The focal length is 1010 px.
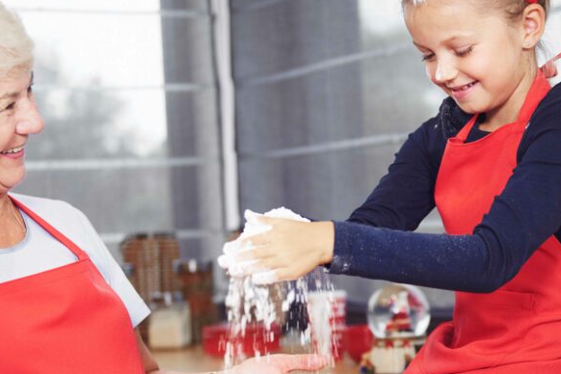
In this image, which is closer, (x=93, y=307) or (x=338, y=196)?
(x=93, y=307)

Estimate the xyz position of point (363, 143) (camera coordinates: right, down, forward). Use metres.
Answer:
(0.31, -0.16, 3.70)

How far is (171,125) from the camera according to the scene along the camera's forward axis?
4.33 meters

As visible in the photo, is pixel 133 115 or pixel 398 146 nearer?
pixel 398 146

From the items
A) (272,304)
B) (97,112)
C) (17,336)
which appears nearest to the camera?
(17,336)

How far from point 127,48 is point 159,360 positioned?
155 centimetres

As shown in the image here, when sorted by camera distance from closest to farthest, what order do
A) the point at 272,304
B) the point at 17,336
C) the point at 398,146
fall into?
the point at 17,336
the point at 272,304
the point at 398,146

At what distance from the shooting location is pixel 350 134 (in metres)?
3.79

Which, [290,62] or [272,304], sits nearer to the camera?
[272,304]

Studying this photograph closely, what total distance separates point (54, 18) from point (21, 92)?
2787 millimetres

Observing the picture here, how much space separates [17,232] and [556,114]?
0.77 metres

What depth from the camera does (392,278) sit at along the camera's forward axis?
109cm

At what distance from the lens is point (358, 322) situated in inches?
139

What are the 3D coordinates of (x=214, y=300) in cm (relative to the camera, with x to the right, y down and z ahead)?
(-25, 43, 384)

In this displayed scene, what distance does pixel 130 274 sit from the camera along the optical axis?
360 centimetres

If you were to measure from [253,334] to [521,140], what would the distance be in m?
1.83

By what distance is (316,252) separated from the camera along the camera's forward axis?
3.40ft

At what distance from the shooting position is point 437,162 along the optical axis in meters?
1.55

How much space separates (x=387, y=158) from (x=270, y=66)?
91 cm

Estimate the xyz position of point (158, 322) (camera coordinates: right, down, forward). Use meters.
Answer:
(-0.42, 0.47, 3.47)

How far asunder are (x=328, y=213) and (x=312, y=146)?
28 cm

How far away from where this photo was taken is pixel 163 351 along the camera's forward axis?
135 inches

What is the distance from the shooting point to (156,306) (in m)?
3.56
